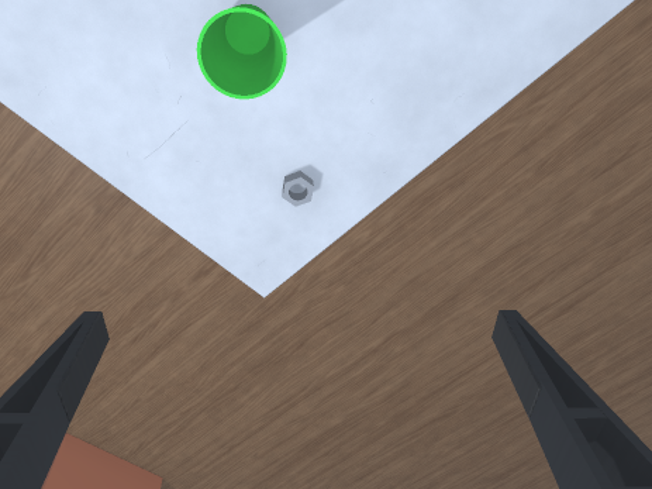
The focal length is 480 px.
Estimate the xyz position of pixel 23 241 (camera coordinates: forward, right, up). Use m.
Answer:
(1.531, -0.978, 0.011)

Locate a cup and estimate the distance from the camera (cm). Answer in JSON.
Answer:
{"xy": [241, 52], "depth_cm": 44.9}

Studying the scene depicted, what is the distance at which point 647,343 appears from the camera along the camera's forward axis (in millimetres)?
2103

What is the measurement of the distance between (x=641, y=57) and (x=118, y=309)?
186.5cm

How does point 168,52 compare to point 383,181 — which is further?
point 383,181

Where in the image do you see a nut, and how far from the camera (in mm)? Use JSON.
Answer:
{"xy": [302, 196], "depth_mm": 537}

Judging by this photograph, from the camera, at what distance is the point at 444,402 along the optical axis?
7.189 ft

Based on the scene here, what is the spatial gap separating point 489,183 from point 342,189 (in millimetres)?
1168

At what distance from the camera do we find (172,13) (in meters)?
0.427

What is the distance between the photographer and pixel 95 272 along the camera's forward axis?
1626 mm

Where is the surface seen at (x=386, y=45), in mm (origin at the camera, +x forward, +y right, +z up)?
(463, 59, 196)

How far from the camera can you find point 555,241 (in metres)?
1.749

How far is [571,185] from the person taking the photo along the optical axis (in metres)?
1.622

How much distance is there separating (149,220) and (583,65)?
1400 millimetres

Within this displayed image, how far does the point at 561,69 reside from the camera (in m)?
1.394

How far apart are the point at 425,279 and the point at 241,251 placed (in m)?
1.299

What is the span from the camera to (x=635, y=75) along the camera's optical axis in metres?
1.428
